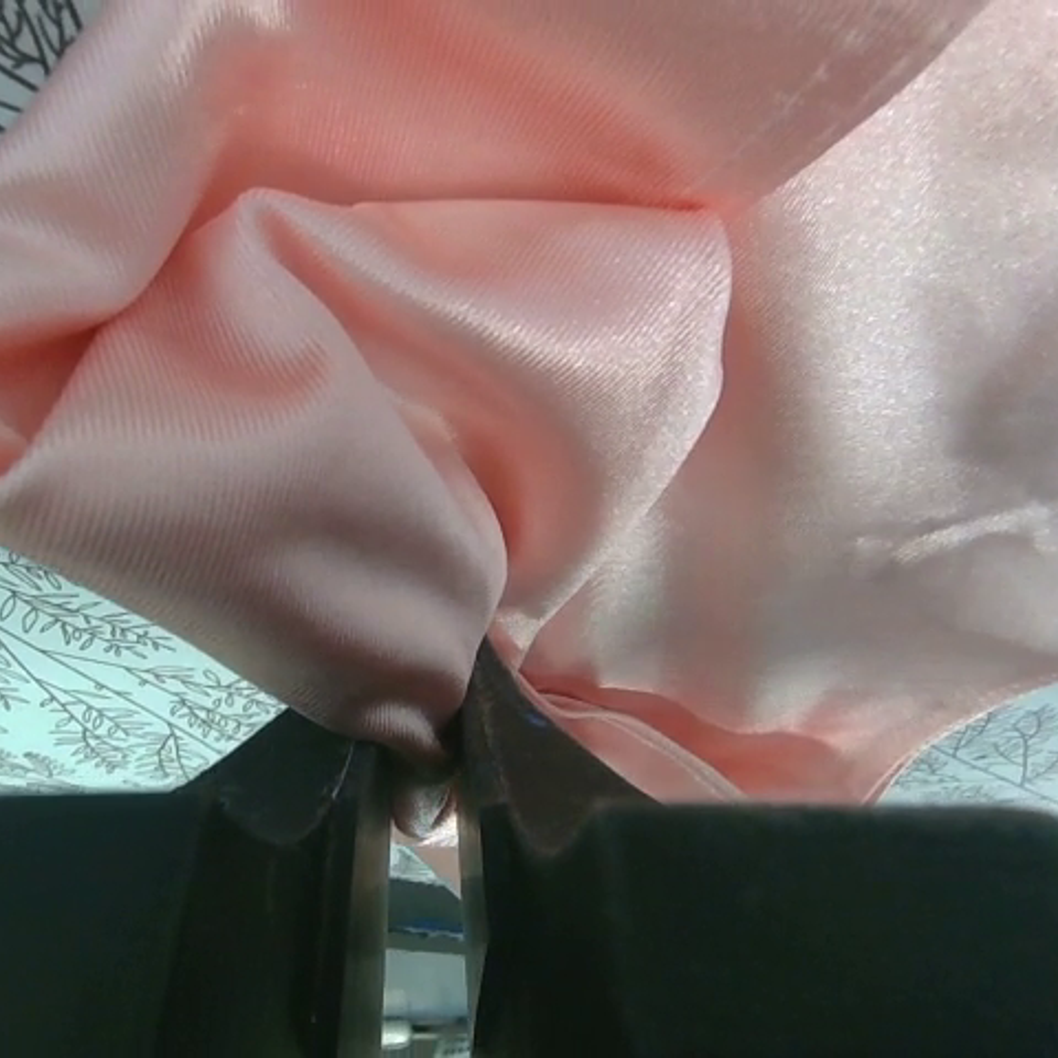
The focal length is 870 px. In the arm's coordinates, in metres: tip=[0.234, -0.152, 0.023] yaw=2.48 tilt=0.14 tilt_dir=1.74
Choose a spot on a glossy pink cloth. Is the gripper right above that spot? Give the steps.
Glossy pink cloth: pixel (686, 347)
Going straight down, the gripper lands at: (419, 590)
Offset right in the image ≈ 0.032 m
Offset up in the image ≈ 0.063 m
Image right, in the arm's axes = (cos(yaw), sin(yaw)) = (cos(2.48), sin(2.48)) = (-0.789, 0.614)
Image up, in the arm's axes = (-sin(yaw), cos(yaw)) = (-0.614, -0.789)
Move = offset right × image right + offset up × image up = 0.032 × (-0.789, 0.614) + 0.063 × (-0.614, -0.789) = (-0.064, -0.030) m
New position = tip + move = (0.234, -0.152) + (-0.064, -0.030) = (0.170, -0.182) m
Length of the move = √((-0.064)² + (-0.030)²) = 0.071 m
Lined up (within 0.02 m)? 0.071 ≥ 0.02, so no
